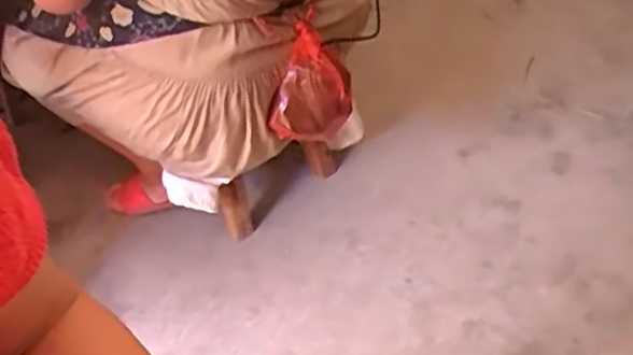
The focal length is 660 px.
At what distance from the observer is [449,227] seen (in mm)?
1372

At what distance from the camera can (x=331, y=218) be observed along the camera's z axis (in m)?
1.450

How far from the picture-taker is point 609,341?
1.160m

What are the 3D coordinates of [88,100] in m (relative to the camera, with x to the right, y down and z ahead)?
(-0.391, -0.132, 1.132)

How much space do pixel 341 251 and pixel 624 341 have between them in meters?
0.557

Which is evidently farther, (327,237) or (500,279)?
(327,237)

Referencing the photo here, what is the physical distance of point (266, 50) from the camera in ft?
3.470

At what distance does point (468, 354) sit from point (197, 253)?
63.0cm

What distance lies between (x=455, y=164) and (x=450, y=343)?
1.799 feet

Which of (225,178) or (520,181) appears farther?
(520,181)

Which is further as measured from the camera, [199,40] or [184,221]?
[184,221]

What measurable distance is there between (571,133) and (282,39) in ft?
2.801

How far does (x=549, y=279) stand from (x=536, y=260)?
0.221 feet

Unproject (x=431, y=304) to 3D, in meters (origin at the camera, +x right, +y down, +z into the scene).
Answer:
(0.217, 0.241, 1.248)

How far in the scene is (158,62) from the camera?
104.7 cm

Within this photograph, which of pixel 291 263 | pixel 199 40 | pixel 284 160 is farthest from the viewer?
pixel 284 160

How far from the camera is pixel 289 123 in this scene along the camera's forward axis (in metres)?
1.112

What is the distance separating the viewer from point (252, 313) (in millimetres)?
1291

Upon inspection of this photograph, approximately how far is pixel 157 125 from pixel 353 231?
519 millimetres

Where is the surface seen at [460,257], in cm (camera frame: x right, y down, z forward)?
(28.4, 15.8, 130.3)

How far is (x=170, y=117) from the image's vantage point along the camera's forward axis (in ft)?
3.540

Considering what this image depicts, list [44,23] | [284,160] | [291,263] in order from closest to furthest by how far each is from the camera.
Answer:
[44,23], [291,263], [284,160]

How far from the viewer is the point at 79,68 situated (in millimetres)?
1107
